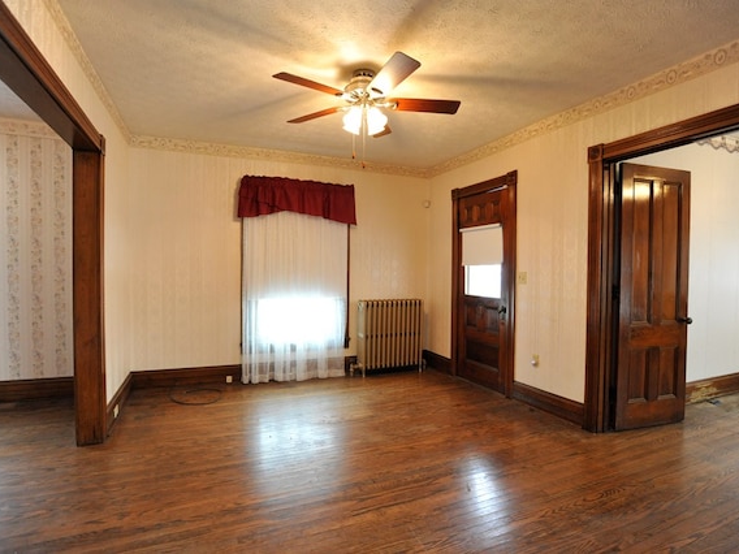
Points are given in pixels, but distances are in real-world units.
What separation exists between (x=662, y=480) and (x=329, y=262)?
3628 mm

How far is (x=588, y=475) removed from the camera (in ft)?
8.29

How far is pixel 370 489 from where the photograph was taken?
7.73ft

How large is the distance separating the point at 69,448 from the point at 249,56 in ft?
9.76

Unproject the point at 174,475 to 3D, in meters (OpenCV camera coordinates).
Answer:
(-1.22, 1.24, 2.50)

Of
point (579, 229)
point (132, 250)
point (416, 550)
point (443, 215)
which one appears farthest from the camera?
point (443, 215)

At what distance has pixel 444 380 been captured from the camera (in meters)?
4.72

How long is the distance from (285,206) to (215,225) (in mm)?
804

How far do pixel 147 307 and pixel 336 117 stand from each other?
2.78 metres

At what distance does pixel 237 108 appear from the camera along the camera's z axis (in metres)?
3.38

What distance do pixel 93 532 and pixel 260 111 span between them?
10.1 ft

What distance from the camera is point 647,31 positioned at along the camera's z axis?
87.0 inches

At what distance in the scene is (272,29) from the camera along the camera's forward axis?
2258 millimetres

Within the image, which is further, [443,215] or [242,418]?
[443,215]

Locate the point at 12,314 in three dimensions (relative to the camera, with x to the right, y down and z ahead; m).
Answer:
(-3.48, 0.36, 3.91)

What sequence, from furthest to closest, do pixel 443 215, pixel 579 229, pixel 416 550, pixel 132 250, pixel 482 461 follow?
pixel 443 215
pixel 132 250
pixel 579 229
pixel 482 461
pixel 416 550

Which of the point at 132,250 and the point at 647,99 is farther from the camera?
the point at 132,250

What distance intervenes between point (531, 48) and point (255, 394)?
3.80m

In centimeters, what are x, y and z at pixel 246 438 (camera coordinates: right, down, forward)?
(-94, 124, 305)

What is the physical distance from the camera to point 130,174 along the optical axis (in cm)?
414

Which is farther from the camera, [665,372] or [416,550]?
[665,372]

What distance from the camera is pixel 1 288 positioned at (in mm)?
3870

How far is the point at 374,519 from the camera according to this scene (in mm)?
2078
